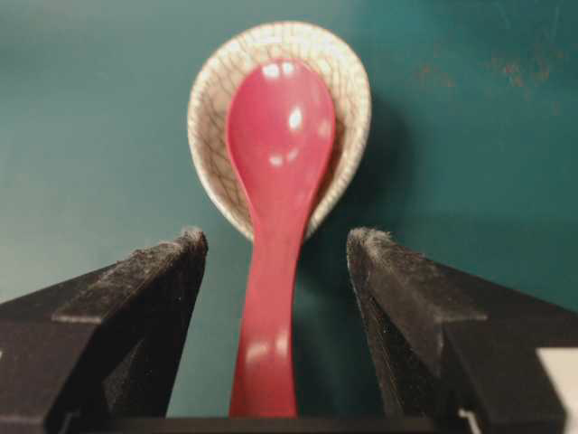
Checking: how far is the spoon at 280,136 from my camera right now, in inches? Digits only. 8.1
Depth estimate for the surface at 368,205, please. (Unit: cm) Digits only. 21.0
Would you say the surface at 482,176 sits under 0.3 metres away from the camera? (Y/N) Y.
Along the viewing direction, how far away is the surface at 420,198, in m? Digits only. 0.208
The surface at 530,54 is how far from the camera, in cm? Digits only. 23.1
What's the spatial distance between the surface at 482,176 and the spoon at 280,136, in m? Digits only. 0.073
